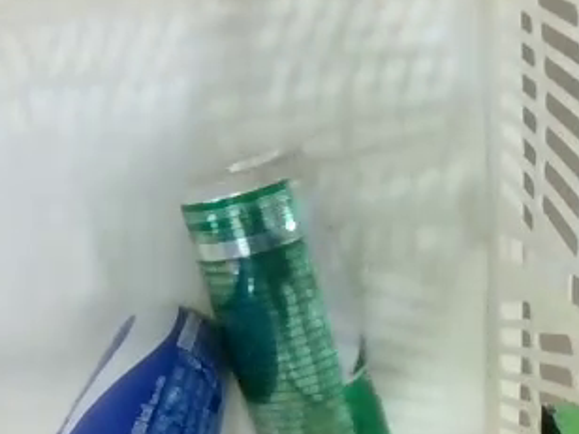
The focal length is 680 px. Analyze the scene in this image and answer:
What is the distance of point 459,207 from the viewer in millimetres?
273

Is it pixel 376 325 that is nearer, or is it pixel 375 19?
pixel 375 19

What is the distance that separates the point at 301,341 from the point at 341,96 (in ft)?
0.32

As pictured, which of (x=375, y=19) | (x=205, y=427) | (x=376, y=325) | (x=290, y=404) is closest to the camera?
(x=205, y=427)

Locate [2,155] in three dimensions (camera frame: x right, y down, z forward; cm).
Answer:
(-12.0, -2.7, 26.8)

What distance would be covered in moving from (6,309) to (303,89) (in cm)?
15.8

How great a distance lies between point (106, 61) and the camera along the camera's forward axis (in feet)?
0.86

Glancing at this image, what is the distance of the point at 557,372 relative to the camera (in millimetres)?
219

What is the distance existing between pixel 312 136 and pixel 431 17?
2.64 inches

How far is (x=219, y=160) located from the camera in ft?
0.89

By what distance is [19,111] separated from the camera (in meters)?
0.27

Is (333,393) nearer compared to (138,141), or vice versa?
(333,393)

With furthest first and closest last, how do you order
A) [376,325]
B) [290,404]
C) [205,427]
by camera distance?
[376,325] > [290,404] > [205,427]

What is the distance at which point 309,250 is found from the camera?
22.9 centimetres

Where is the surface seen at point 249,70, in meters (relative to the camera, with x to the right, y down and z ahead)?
(-0.016, -0.058, 0.264)

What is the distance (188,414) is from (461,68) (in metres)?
0.17

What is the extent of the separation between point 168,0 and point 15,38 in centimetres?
6.5

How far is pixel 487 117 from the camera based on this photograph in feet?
0.87

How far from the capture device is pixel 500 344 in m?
0.27

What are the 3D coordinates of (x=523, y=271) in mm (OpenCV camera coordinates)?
(88, 20, 246)

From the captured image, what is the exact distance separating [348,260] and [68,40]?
14.5 centimetres

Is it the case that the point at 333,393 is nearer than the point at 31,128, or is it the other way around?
the point at 333,393

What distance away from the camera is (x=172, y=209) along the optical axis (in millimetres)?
274
